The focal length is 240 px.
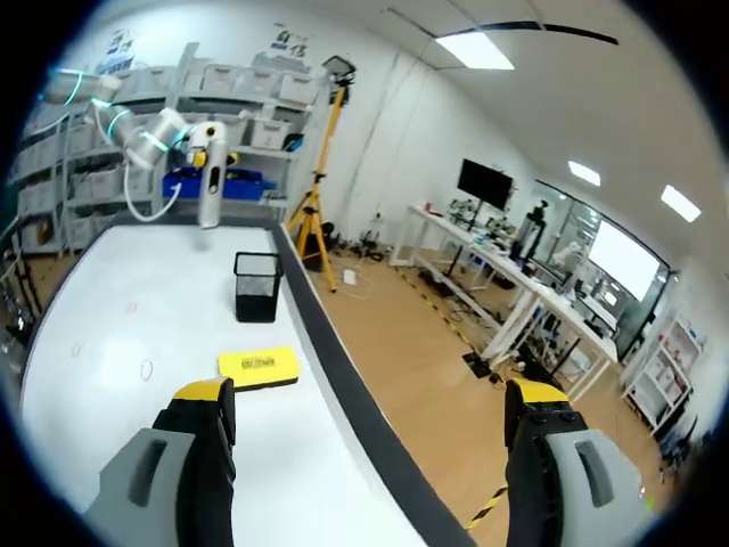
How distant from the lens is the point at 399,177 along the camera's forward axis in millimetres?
2809

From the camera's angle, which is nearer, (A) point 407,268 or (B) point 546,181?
(A) point 407,268

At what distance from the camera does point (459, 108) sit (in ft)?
8.555

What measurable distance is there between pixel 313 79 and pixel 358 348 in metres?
1.928

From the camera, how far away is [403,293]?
2276mm

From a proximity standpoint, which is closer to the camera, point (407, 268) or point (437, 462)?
point (437, 462)

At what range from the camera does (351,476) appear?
0.205 m

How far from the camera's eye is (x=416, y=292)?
2378 mm

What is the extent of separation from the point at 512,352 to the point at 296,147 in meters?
2.536

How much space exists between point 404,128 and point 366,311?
7.230ft

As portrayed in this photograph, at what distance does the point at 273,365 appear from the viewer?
28.5cm

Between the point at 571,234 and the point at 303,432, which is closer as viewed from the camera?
the point at 303,432

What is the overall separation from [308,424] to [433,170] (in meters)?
3.335

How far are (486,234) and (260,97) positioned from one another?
7.461 ft

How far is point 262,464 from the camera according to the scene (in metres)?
0.184

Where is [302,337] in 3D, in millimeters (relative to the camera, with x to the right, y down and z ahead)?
(-114, 99, 382)

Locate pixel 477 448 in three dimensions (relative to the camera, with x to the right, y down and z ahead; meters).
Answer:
(0.604, 0.955, 1.004)

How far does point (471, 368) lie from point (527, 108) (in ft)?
10.809

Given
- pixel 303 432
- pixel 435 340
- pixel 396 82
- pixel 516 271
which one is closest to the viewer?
pixel 303 432

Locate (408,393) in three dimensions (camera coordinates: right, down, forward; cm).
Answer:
(22.0, 66.8, 127.4)

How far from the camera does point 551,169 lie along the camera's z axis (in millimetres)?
3675

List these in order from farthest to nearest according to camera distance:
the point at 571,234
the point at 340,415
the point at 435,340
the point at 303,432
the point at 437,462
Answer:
the point at 571,234 > the point at 435,340 > the point at 437,462 > the point at 340,415 > the point at 303,432

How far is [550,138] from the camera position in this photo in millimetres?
2482
